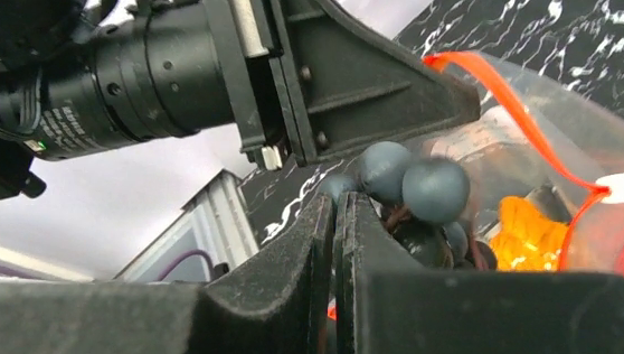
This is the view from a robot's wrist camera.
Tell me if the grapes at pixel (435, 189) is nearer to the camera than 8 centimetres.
Nope
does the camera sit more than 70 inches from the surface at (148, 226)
Nope
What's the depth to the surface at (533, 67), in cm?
51.8 centimetres
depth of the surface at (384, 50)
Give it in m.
0.204 metres
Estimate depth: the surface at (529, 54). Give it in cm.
53.0 centimetres
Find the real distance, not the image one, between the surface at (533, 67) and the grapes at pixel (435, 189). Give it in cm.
45.3 centimetres
